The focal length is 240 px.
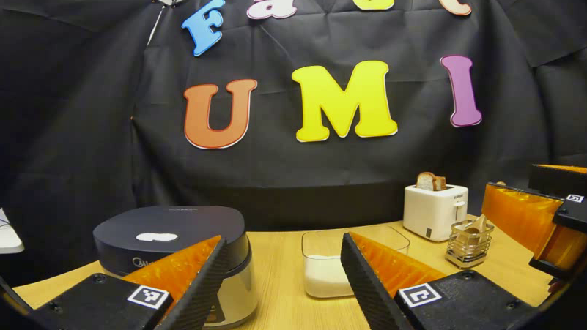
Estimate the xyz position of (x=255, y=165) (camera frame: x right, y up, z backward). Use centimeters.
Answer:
(-12.8, -0.1, -77.5)

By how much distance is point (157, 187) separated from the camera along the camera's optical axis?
869 mm

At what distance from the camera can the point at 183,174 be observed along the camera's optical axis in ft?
2.690

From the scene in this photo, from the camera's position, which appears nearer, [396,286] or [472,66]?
[396,286]

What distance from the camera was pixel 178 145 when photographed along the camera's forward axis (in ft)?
2.711

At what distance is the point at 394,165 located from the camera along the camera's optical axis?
2.249 ft

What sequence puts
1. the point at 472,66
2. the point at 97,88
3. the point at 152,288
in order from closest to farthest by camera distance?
the point at 152,288 < the point at 472,66 < the point at 97,88

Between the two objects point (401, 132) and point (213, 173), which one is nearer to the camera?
point (401, 132)

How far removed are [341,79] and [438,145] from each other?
404 millimetres

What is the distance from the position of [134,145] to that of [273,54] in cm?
73.7

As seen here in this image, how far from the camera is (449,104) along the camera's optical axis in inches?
23.91

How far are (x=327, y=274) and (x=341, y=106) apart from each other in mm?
557

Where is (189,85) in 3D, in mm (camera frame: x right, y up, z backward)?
(-441, 372, -854)

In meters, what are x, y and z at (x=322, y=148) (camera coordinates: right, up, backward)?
(0.093, 0.060, -0.732)

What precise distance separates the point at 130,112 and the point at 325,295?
1057 mm

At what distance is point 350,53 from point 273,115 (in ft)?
1.187

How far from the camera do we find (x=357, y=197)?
0.732 meters

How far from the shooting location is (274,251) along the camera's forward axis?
602 mm

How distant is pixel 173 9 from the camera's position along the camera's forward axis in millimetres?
867

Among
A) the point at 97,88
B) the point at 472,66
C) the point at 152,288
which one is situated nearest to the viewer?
the point at 152,288

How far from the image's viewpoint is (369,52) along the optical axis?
26.17 inches

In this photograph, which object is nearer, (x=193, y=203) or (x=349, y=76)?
(x=349, y=76)

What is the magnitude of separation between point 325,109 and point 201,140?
469mm
